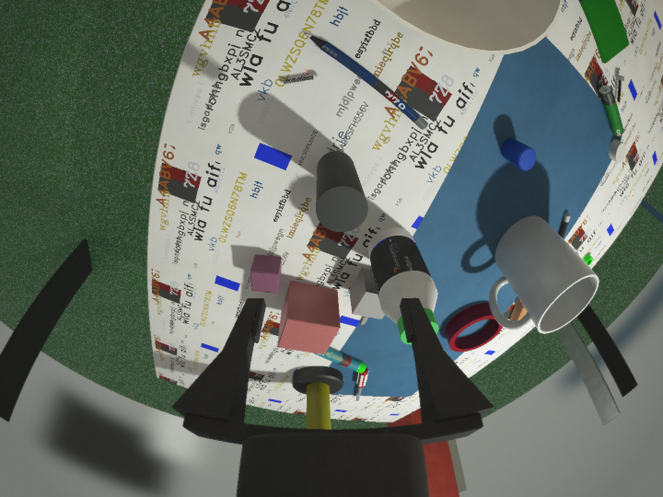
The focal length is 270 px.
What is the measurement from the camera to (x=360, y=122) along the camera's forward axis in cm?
20.1

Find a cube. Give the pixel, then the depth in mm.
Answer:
(365, 295), 267 mm

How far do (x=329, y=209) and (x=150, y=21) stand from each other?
1.198 meters

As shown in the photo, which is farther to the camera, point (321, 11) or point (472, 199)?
point (472, 199)

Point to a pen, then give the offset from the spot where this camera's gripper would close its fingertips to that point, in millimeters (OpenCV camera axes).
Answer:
[370,80], offset (28, -150, 47)

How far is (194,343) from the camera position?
37.9cm

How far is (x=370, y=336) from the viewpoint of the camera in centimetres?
37.2

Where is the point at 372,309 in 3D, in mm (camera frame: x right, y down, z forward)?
(44, 65, 281)

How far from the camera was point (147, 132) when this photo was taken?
902mm

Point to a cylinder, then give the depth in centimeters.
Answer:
(339, 193), 15.9 centimeters

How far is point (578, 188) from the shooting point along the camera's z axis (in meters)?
0.234

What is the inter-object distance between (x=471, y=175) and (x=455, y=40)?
133 mm

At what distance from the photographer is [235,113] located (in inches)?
7.49

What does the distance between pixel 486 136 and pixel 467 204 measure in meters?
0.073

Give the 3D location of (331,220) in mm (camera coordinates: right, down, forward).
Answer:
(0, -18, 170)

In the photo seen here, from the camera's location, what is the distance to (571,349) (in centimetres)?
140.4

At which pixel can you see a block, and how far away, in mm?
[266,273], 256 mm

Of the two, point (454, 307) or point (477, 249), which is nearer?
point (477, 249)

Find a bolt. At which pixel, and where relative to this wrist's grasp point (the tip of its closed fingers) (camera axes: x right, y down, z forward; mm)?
(300, 79), offset (-24, -152, 49)

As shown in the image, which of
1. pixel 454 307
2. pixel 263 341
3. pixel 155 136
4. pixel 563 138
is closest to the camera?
pixel 563 138

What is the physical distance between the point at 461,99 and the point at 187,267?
0.329m

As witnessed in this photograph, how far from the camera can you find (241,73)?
17.1cm

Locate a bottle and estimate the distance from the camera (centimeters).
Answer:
(401, 275), 20.9 centimeters
